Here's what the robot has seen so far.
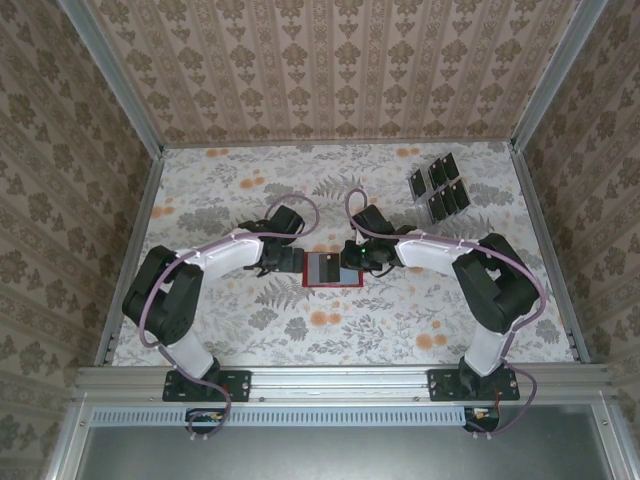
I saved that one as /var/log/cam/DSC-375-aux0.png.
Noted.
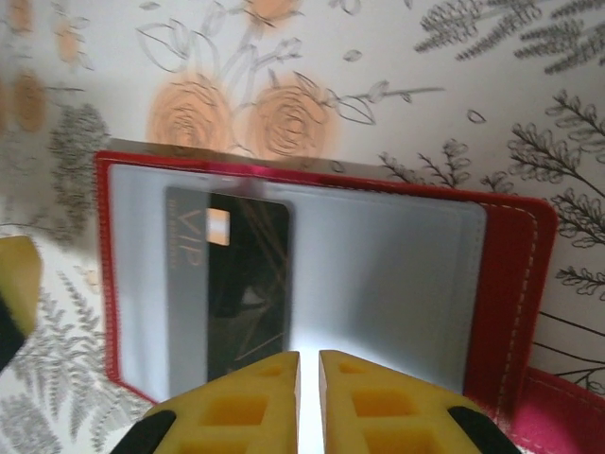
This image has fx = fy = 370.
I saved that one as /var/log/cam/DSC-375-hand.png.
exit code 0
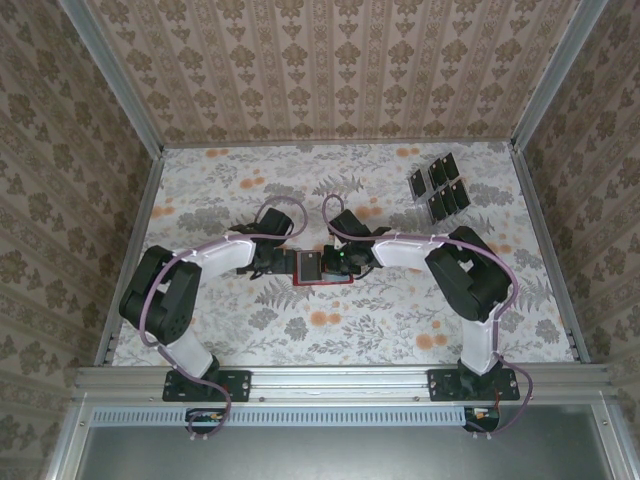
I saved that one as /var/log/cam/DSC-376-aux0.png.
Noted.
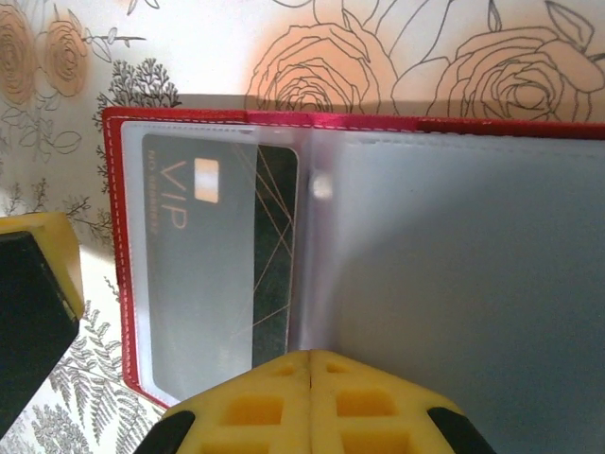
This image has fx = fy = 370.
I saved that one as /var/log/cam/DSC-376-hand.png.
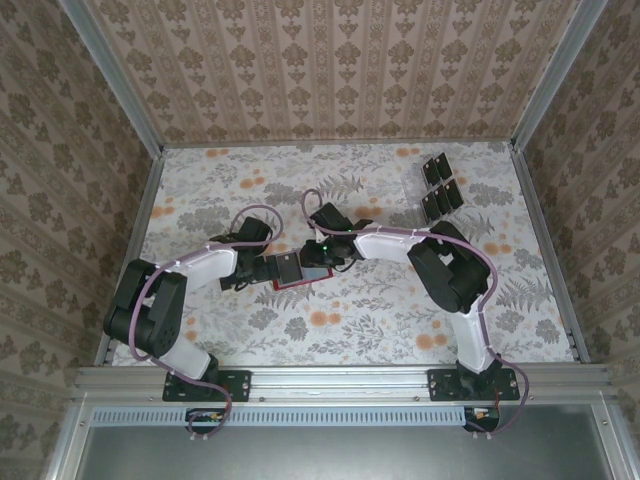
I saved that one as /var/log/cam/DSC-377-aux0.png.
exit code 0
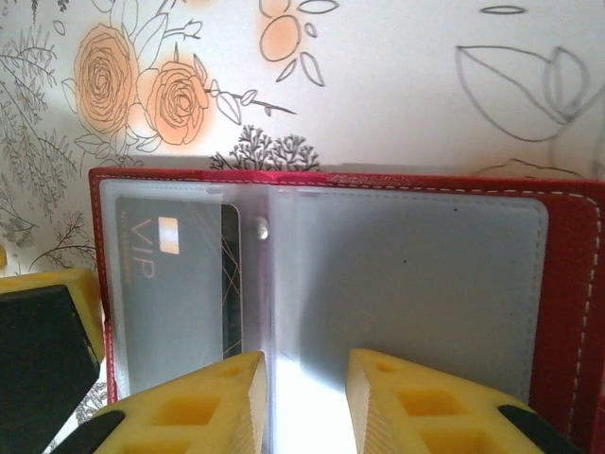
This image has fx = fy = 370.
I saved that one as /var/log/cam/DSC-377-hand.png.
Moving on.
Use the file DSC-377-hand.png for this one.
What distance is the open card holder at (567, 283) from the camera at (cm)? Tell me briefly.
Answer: That's 6.9 centimeters.
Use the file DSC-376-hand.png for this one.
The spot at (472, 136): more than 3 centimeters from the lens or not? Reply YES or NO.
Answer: YES.
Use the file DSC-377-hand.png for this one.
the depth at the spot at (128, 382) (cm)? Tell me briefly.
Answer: Estimated at 14.5 centimeters.
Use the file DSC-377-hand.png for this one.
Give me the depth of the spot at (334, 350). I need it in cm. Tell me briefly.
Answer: Depth: 9.8 centimeters.
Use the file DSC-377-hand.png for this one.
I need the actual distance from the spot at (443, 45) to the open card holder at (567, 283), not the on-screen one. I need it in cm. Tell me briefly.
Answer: ~5.4 centimeters
